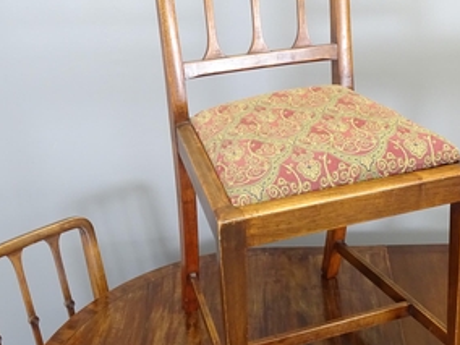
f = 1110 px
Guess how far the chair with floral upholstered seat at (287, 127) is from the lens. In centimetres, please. 187.2 centimetres.
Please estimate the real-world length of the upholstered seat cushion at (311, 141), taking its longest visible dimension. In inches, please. 15.7 inches.
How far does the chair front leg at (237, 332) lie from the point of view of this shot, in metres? 1.733 metres.
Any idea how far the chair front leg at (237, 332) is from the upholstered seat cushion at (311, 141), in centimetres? 33.4 centimetres.
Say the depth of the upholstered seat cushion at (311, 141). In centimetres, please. 180.8 centimetres.
